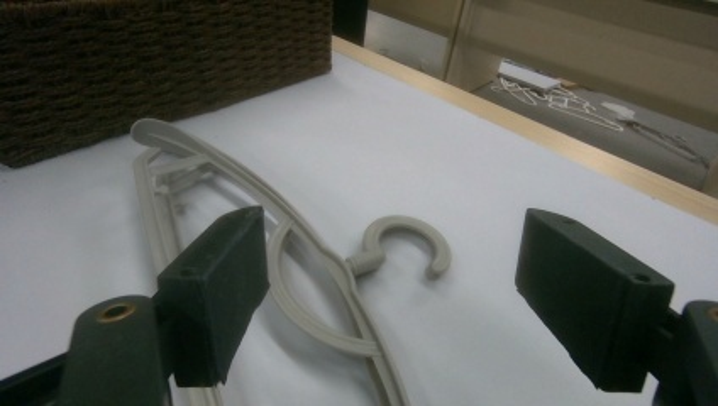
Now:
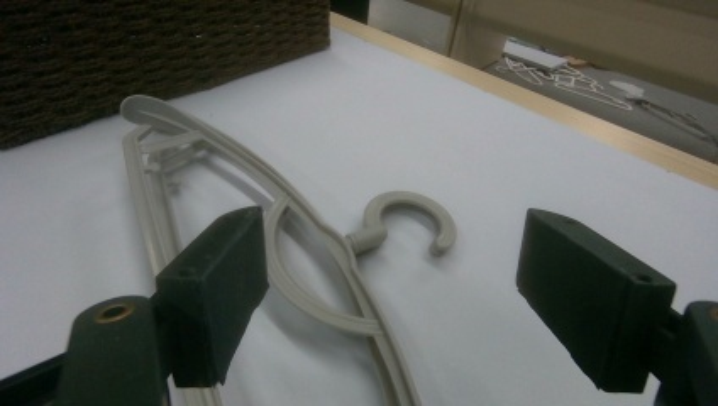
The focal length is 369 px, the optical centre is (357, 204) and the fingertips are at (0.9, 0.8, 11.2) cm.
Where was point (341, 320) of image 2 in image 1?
[341, 341]
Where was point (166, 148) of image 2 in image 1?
[175, 170]
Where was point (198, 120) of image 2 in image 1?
[205, 143]
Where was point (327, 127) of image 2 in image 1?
[328, 151]
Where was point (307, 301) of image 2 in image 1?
[308, 322]
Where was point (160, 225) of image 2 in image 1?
[168, 246]
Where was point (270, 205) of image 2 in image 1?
[274, 227]
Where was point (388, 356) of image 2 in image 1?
[385, 377]
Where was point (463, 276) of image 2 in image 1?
[458, 299]
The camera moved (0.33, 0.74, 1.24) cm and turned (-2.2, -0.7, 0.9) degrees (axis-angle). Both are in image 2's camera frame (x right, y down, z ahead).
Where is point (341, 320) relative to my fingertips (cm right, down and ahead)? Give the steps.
In image 1: (341, 341)
Lens distortion: small
Without the rotation = (341, 341) rotated by (2.2, 0.7, -0.9) degrees = (348, 325)
Parallax in x = 348 - 341 = 7 px, too small to triangulate
Estimated depth ≈ 20.1 cm
Right of the camera = (x - centre x) × depth / focal length = (341 - 357) × 20.1 / 369 = -0.9 cm
Down from the camera = (y - centre y) × depth / focal length = (320 - 204) × 20.1 / 369 = 6.3 cm
Offset = (right, down, depth) - fingertips = (-0.9, 6.3, 20.1) - (0.9, 0.8, 11.2) = (-1.8, 5.5, 8.9) cm
Between the fingers? no
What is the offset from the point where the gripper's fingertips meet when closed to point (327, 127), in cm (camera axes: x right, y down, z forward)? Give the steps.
In image 1: (328, 151)
Lens distortion: small
Without the rotation = (328, 151) rotated by (2.2, 0.7, -0.9) degrees = (331, 137)
Parallax in y = 137 - 127 = 10 px
Pixels from centre = 137 - 204 = -67 px
Depth = (focal length × move down - pixels from centre × move ahead) / parallax = (369 × 0.74 - (-67) × 1.24) / 10 = (273.06 - (-83.08)) / 10 = 356.14 / 10 = 35.6 cm
Right of the camera = (x - centre x) × depth / focal length = (327 - 357) × 35.6 / 369 = -2.9 cm
Down from the camera = (y - centre y) × depth / focal length = (127 - 204) × 35.6 / 369 = -7.4 cm
Offset = (right, down, depth) - fingertips = (-2.9, -7.4, 35.6) - (0.9, 0.8, 11.2) = (-3.8, -8.2, 24.4) cm
Between the fingers? no
